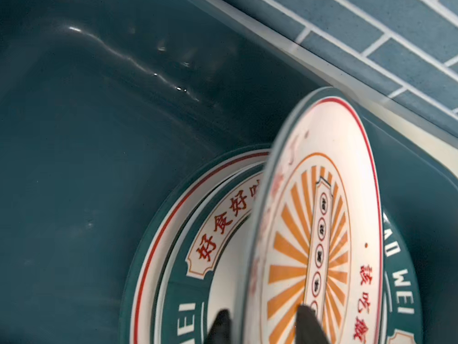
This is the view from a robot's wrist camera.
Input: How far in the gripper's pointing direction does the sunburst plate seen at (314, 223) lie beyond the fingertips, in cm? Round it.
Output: Roughly 5 centimeters.
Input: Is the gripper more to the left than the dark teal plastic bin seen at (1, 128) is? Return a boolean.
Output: False
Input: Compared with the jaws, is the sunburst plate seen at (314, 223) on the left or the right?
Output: Right.
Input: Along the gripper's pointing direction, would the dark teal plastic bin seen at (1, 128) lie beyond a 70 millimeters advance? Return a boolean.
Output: True
